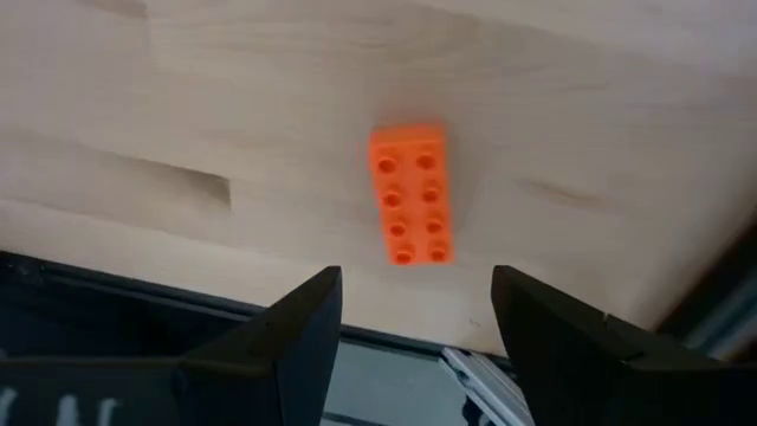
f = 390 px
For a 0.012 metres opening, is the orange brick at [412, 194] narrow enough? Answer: No.
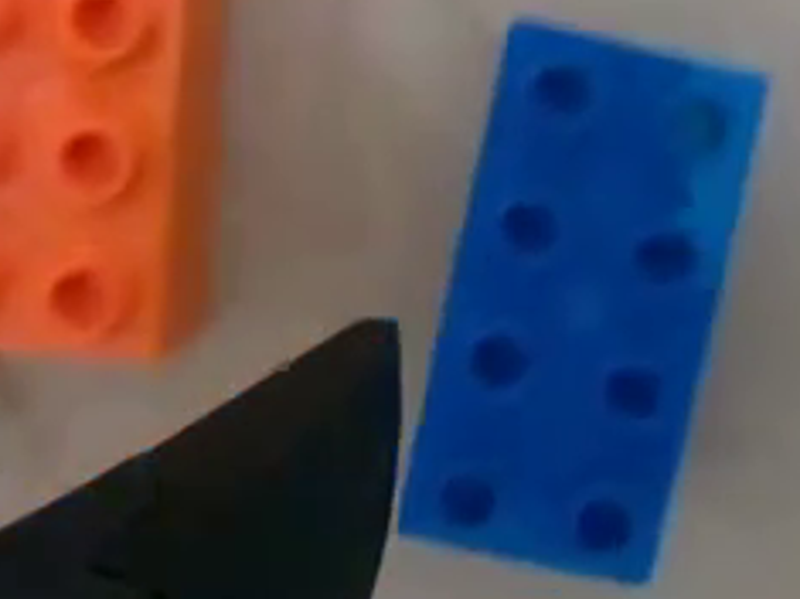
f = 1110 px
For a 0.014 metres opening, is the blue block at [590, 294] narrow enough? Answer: No.
